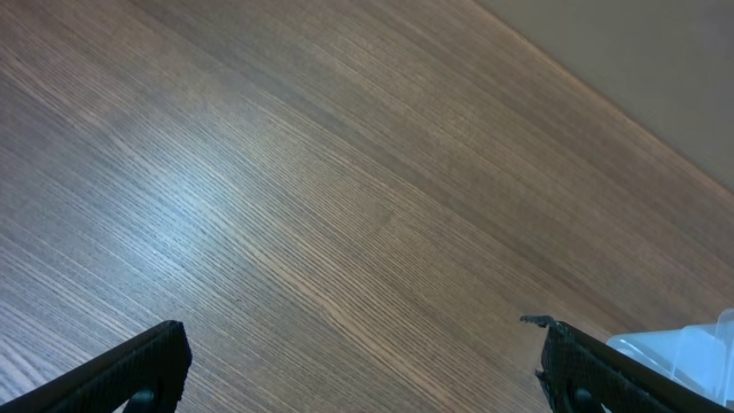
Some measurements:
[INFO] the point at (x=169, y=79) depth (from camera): 30 centimetres.
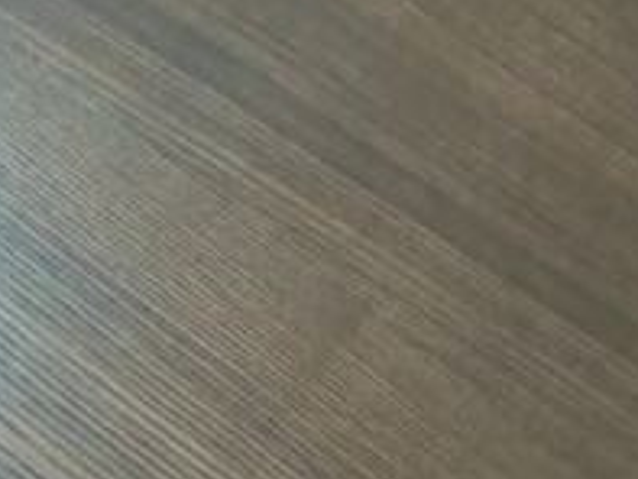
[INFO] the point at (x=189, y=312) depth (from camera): 29 centimetres.
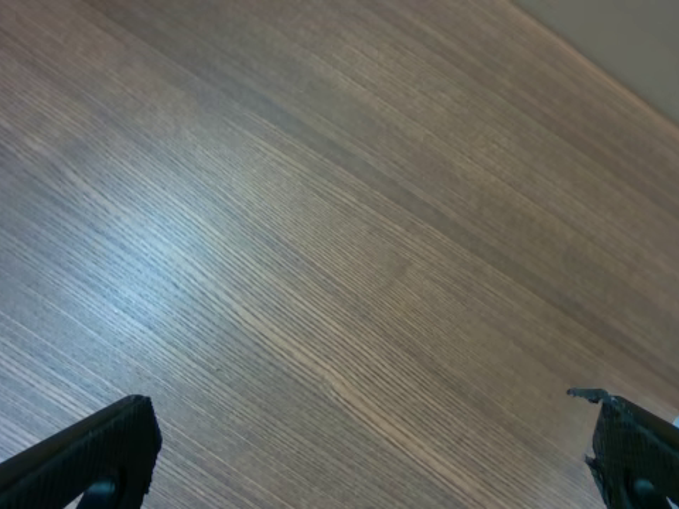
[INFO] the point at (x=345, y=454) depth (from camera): 25 centimetres.
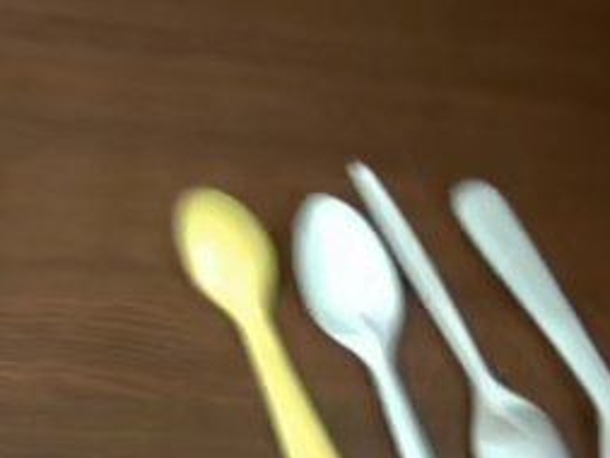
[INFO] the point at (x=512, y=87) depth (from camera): 37 centimetres.
